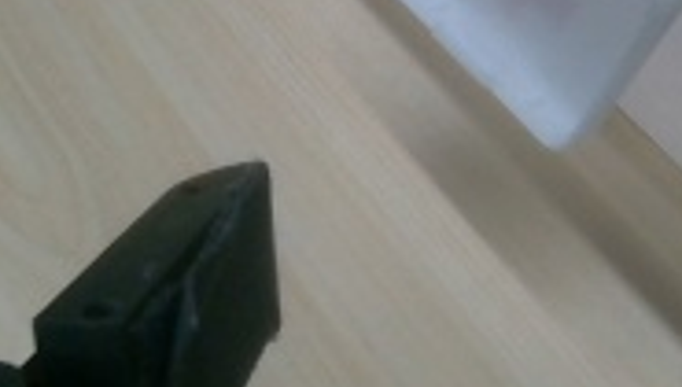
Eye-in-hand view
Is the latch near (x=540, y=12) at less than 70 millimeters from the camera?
no

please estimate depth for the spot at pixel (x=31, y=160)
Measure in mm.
266 millimeters

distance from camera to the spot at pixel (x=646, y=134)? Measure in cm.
22.3 centimeters

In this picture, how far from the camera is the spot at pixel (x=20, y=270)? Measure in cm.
25.4 centimeters

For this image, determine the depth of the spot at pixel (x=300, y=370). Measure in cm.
22.3 centimeters

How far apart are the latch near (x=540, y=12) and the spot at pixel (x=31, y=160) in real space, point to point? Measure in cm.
16.9 centimeters

